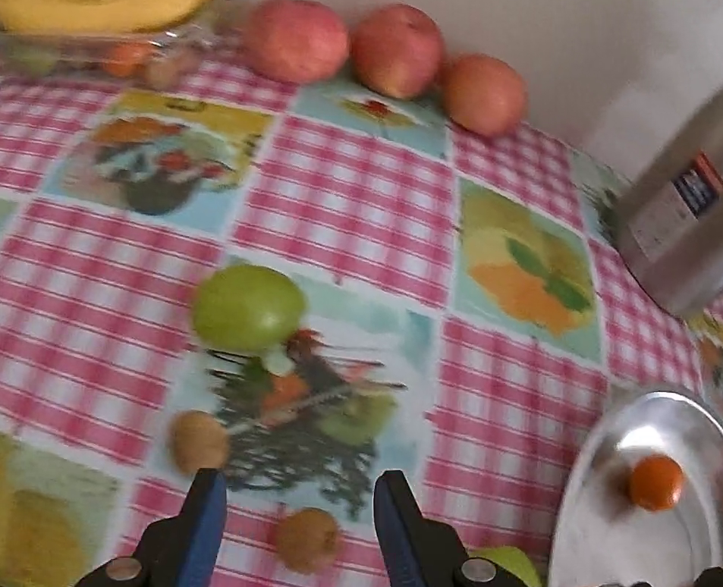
- the green apple at (249, 307) depth from viewpoint: 18.8 cm
- the checked tablecloth at (105, 296) camera depth: 20.3 cm
- Distance (the checked tablecloth at (105, 296), the green apple at (249, 307)): 7.9 cm
- the surface at (289, 472) z-depth: 18.7 cm
